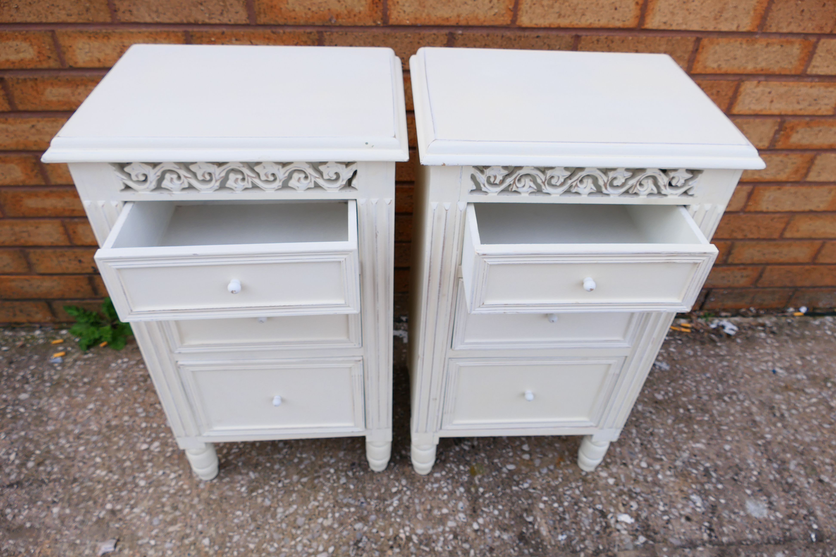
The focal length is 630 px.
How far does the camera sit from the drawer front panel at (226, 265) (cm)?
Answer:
approx. 68.7 centimetres
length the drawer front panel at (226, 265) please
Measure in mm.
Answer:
approx. 289 millimetres
